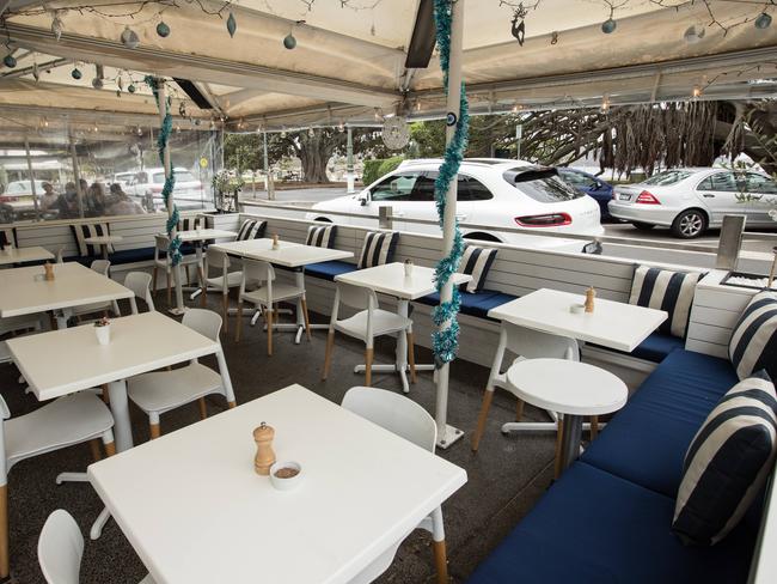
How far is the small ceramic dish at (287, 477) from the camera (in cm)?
128.2
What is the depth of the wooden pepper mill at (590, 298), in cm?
269.1
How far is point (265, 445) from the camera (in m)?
1.312
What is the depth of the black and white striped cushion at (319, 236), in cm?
560.2
